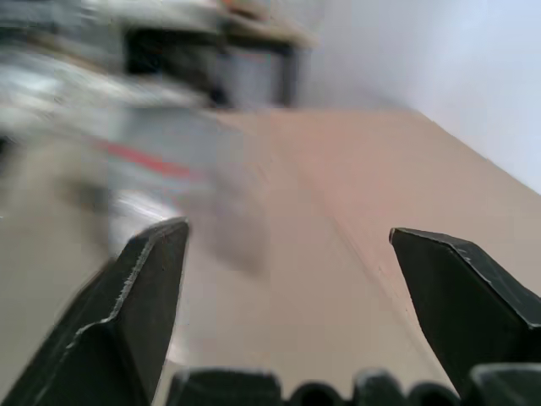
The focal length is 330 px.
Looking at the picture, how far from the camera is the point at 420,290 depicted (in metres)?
0.087

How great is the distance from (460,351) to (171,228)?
7.4cm

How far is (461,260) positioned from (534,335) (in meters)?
0.019

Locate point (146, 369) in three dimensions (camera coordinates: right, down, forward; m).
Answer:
(-0.025, 0.034, 0.068)

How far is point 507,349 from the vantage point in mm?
61

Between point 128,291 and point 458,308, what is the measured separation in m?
0.069

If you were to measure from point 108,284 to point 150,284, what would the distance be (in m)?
0.010

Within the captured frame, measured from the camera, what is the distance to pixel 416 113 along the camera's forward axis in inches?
32.40

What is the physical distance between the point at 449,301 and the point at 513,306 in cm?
1.6

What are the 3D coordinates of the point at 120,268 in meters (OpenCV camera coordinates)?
(-0.030, 0.013, 0.067)

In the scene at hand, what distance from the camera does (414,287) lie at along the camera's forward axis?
3.56 inches

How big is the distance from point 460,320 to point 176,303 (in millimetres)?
68

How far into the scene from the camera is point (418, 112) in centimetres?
78.2

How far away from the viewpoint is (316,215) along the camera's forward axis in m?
0.424

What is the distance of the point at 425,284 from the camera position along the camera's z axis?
0.279 feet

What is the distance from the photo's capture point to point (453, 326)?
7.3cm

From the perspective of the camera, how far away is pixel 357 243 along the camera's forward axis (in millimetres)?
394

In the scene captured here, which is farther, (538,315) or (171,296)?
(171,296)

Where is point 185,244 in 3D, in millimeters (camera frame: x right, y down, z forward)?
(-25, 13, 101)
